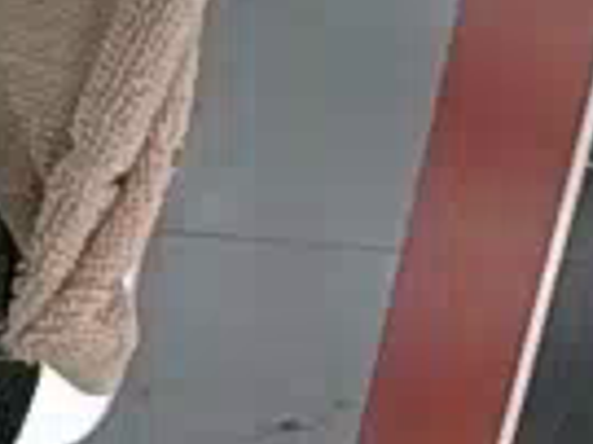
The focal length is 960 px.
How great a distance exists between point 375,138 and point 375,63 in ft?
0.514

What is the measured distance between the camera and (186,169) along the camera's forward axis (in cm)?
164.6

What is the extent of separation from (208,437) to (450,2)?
1094 millimetres

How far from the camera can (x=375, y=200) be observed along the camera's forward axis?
2.124 m

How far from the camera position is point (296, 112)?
1849mm

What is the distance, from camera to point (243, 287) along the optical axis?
1835 millimetres

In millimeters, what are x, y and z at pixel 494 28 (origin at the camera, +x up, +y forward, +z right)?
(465, 2364, 485)

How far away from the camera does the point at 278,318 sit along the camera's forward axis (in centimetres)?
194.8

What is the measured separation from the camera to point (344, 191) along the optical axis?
202.4 centimetres

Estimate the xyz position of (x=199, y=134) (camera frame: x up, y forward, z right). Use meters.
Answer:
(0.144, 1.658, -0.160)

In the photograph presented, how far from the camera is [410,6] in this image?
2.058 meters

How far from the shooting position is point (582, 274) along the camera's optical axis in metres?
3.183

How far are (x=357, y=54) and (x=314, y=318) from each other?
1.811 ft

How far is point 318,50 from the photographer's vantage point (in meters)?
1.851

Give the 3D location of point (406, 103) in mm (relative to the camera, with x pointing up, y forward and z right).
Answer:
(256, 2129, 245)

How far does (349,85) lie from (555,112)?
1.000 meters
